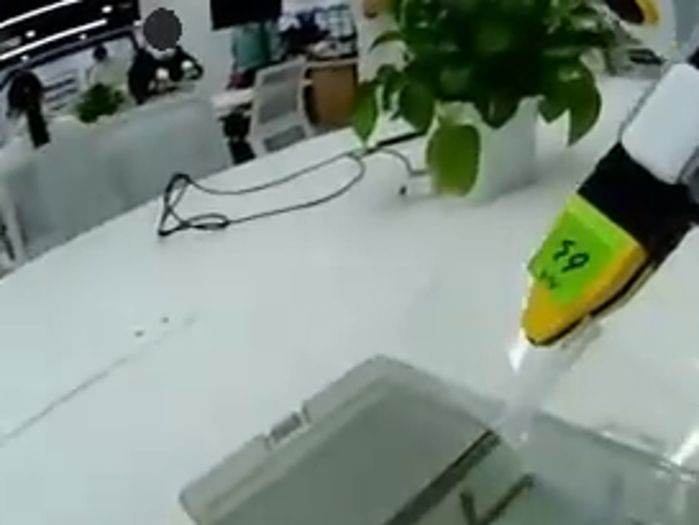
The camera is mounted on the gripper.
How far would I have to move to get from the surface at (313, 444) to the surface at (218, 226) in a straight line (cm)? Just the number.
54.2

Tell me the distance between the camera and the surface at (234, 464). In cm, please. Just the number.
29.0

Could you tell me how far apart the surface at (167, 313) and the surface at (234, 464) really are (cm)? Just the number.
31.1

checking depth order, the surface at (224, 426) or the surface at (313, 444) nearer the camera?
surface at (313, 444)

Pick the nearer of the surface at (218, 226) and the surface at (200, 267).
surface at (200, 267)

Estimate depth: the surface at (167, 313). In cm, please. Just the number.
56.6

